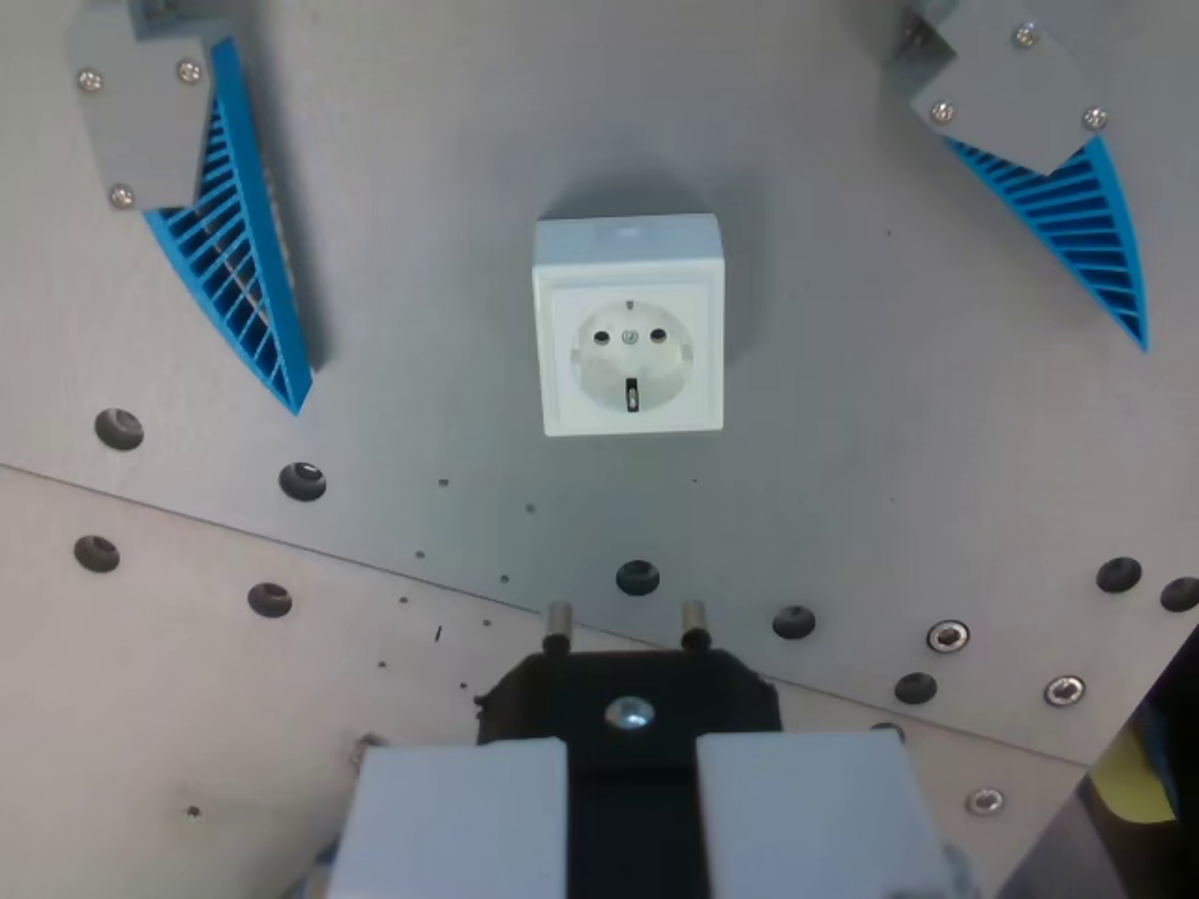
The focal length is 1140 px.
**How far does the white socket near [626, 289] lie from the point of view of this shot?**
35.7 centimeters

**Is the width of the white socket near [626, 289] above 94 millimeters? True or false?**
false

